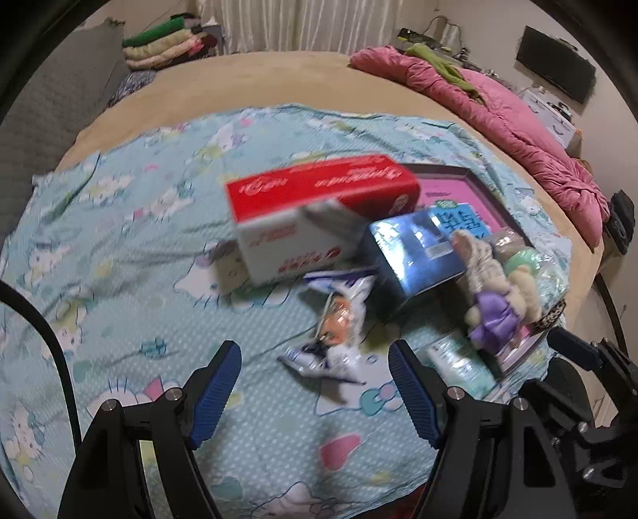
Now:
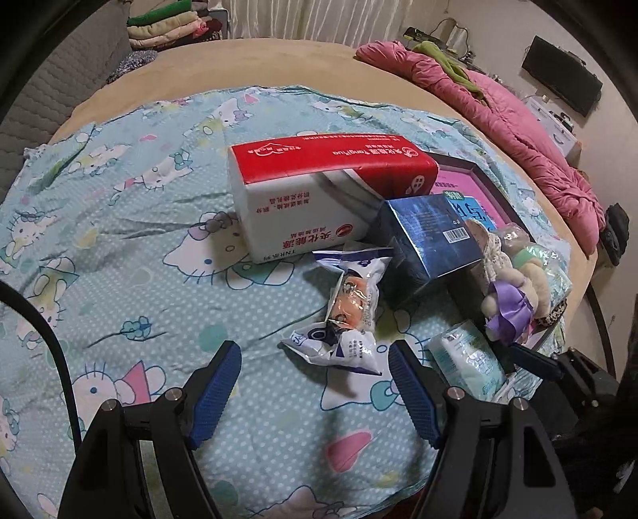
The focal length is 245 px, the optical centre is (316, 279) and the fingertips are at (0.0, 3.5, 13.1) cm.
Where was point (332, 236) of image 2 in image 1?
[322, 259]
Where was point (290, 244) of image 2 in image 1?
[284, 269]
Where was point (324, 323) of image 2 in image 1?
[315, 340]
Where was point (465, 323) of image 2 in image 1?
[453, 332]
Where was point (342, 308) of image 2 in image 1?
[330, 326]
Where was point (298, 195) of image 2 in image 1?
[285, 227]
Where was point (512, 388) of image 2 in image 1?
[507, 391]
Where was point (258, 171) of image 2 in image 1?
[249, 209]
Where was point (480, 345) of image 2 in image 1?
[467, 353]
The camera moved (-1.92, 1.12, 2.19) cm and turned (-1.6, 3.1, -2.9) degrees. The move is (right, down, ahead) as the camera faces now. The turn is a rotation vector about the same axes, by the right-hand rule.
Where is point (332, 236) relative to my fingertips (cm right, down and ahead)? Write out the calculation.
Match in image 1: (322, 259)
Lens distortion: small
With the camera's turn undone = (322, 259) rotated by (1.6, -3.1, 2.9) degrees = (310, 252)
Shift in x = 310 - 332 = -22 px
Pixels from centre = 310 - 316 = -6 px
Depth = (focal length × move right - pixels from centre × move ahead) / shift = (245 × (-1.92) - (-6) × 2.19) / (-22) = (-470.4 - (-13.14)) / (-22) = -457.26 / (-22) = 20.8 cm
Right of the camera = (x - centre x) × depth / focal length = (332 - 316) × 20.8 / 245 = 1.4 cm
Down from the camera = (y - centre y) × depth / focal length = (236 - 279) × 20.8 / 245 = -3.7 cm
Offset = (right, down, depth) - fingertips = (1.4, -3.7, 20.8) - (0.0, 3.5, 13.1) = (1.4, -7.2, 7.7) cm
Between the fingers? no
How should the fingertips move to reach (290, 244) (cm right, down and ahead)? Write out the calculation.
Match in image 1: (284, 269)
Lens distortion: small
With the camera's turn undone = (284, 269) rotated by (1.6, -3.1, 2.9) degrees = (271, 260)
Shift in x = 271 - 290 = -19 px
Pixels from centre = 271 - 316 = -45 px
Depth = (focal length × move right - pixels from centre × move ahead) / shift = (245 × (-1.92) - (-45) × 2.19) / (-19) = (-470.4 - (-98.55)) / (-19) = -371.85 / (-19) = 19.6 cm
Right of the camera = (x - centre x) × depth / focal length = (290 - 316) × 19.6 / 245 = -2.1 cm
Down from the camera = (y - centre y) × depth / focal length = (244 - 279) × 19.6 / 245 = -2.8 cm
Offset = (right, down, depth) - fingertips = (-2.1, -2.8, 19.6) - (0.0, 3.5, 13.1) = (-2.1, -6.3, 6.5) cm
Between the fingers? no
